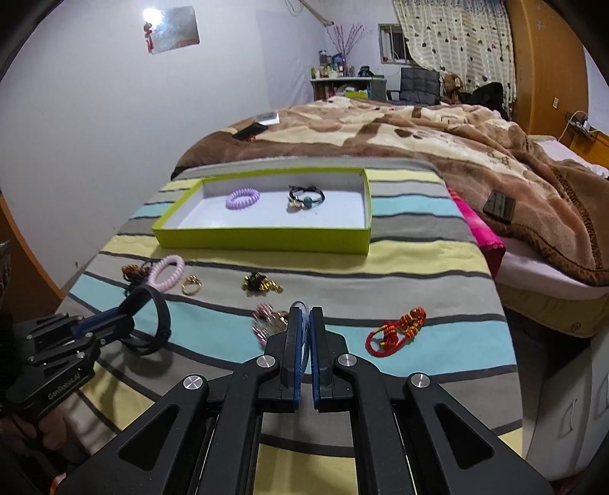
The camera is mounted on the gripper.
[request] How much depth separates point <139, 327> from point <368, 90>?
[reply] Point <368, 90> is farther from the camera than point <139, 327> by 166.8 cm.
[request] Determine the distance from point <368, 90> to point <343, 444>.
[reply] The direct distance between point <368, 90> and point <343, 444> works out to 257.5 cm.
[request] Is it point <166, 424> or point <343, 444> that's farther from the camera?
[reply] Ranking point <166, 424> and point <343, 444> by depth, the farther comes out as point <343, 444>.
